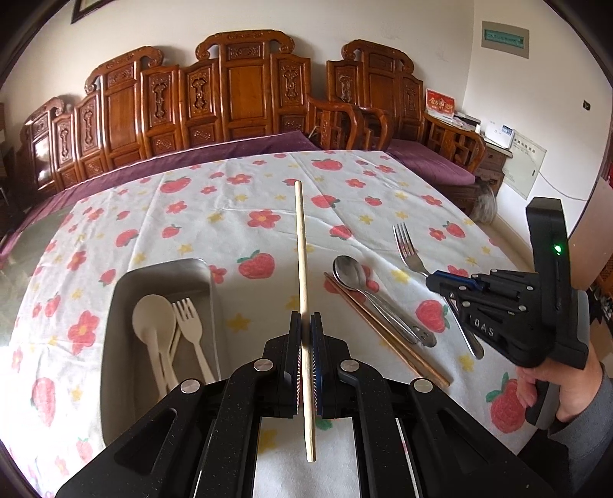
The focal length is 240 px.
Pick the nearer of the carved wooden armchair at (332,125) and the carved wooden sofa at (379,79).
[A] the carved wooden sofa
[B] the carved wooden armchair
B
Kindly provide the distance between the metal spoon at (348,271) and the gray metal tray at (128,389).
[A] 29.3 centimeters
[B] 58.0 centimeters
A
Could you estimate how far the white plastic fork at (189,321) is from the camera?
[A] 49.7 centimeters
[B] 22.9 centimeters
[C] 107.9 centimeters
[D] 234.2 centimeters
B
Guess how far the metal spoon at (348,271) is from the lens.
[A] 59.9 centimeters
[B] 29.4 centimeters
B
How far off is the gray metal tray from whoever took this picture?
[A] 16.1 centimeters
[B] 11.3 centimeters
A
